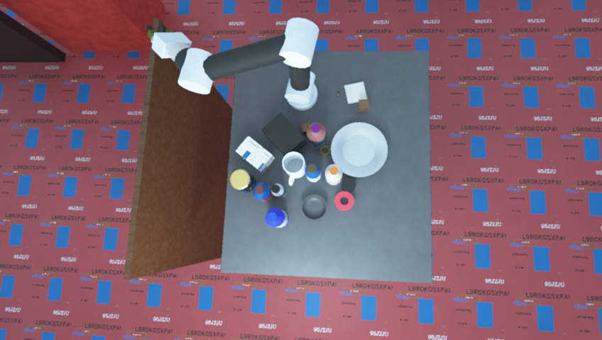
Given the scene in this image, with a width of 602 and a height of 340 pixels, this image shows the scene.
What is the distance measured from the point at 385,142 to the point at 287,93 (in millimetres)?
407

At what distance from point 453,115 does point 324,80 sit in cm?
120.9

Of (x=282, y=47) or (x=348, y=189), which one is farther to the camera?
(x=348, y=189)

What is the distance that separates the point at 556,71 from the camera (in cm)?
229.0

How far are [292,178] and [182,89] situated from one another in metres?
0.61

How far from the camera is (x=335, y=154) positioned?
1.38 metres

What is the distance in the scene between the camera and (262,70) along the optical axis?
1.48 m

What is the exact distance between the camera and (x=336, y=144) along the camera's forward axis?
1390mm

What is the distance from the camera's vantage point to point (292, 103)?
141.0 centimetres

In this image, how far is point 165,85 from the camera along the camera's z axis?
137.3 centimetres

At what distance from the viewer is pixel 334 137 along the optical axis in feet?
4.55

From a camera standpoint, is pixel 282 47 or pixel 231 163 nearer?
pixel 282 47

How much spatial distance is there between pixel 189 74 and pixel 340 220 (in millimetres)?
727

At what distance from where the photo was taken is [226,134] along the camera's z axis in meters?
2.17

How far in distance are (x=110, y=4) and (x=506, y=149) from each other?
245.4 centimetres

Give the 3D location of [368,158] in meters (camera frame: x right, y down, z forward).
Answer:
(0.257, -0.044, 1.381)

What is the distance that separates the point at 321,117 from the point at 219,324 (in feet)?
4.91

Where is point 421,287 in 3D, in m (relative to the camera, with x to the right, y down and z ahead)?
(0.707, 0.695, 2.143)

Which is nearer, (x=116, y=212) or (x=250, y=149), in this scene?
(x=250, y=149)

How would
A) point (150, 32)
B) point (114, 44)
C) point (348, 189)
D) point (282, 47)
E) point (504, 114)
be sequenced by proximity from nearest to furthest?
point (282, 47) → point (150, 32) → point (348, 189) → point (504, 114) → point (114, 44)

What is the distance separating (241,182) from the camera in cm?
129.8

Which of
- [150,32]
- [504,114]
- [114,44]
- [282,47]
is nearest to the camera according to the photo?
[282,47]

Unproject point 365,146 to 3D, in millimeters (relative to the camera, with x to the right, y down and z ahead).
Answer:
(245, -91, 1390)
